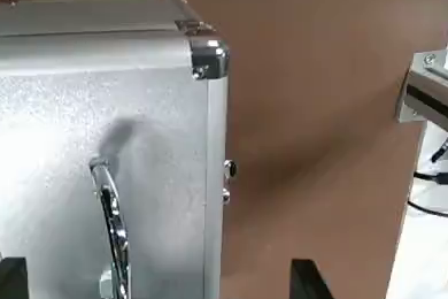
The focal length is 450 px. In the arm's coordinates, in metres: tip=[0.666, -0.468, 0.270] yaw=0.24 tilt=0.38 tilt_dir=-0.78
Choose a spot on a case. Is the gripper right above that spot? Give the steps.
Case: pixel (85, 105)
Where the gripper would land: (134, 127)
Gap right in the picture ≈ -0.025 m
Gap up in the picture ≈ 0.015 m
Picture right, in the arm's axes = (cos(yaw), sin(yaw)) = (cos(0.24), sin(0.24)) = (0.971, 0.238)
Picture up, in the arm's axes = (-sin(yaw), cos(yaw)) = (-0.238, 0.971)
Move = gap right × picture right + gap up × picture up = -0.025 × (0.971, 0.238) + 0.015 × (-0.238, 0.971) = (-0.028, 0.009) m
Target = tip + move = (0.666, -0.468) + (-0.028, 0.009) = (0.638, -0.459) m
Distance to move = √((-0.028)² + 0.009²) = 0.029 m
Lined up (within 0.02 m)? 0.029 ≥ 0.02, so no
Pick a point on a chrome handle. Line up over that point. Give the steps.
Chrome handle: pixel (116, 294)
Where the gripper would land: (134, 127)
Gap right in the picture ≈ -0.019 m
Gap up in the picture ≈ -0.080 m
Picture right, in the arm's axes = (cos(yaw), sin(yaw)) = (cos(0.24), sin(0.24)) = (0.971, 0.238)
Picture up, in the arm's axes = (-sin(yaw), cos(yaw)) = (-0.238, 0.971)
Move = gap right × picture right + gap up × picture up = -0.019 × (0.971, 0.238) + (-0.080) × (-0.238, 0.971) = (0.001, -0.082) m
Target = tip + move = (0.666, -0.468) + (0.001, -0.082) = (0.667, -0.550) m
Distance to move = √(0.001² + (-0.082)²) = 0.082 m
Already lined up (within 0.02 m)? 0.082 ≥ 0.02, so no
